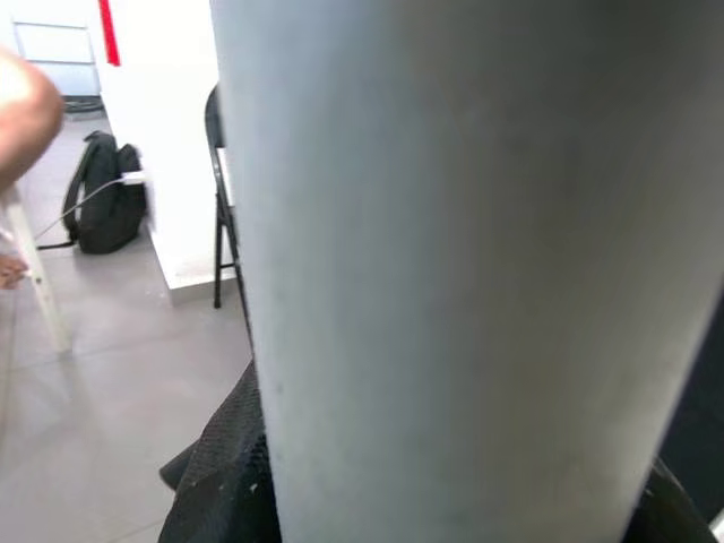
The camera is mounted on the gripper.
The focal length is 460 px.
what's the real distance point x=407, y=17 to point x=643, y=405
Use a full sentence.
As the crow flies, point x=407, y=17 to point x=643, y=405 is 6.0 centimeters.
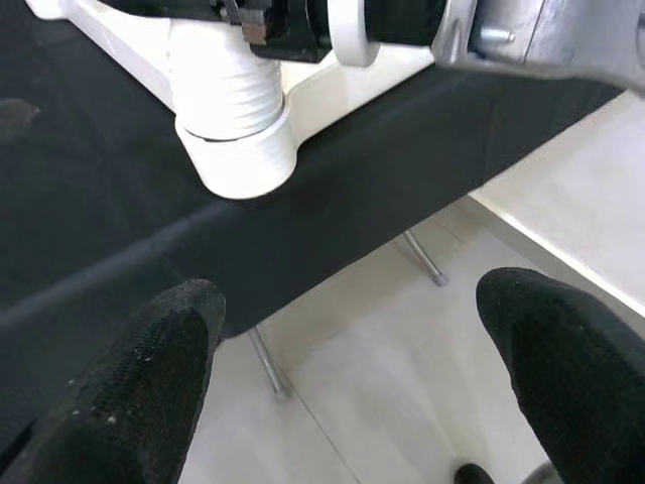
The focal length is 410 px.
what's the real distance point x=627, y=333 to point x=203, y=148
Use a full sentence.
As the crow flies, point x=627, y=333 to point x=203, y=148 is 22.6 centimeters.
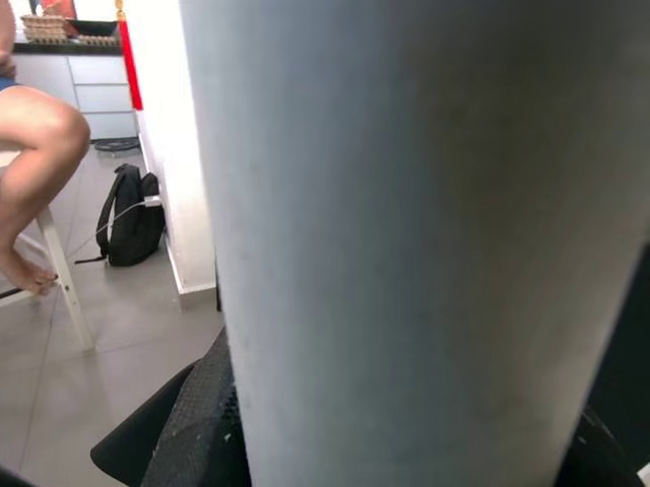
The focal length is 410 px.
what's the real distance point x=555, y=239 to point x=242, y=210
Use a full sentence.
As the crow flies, point x=555, y=239 to point x=242, y=210 is 4.2 centimeters.
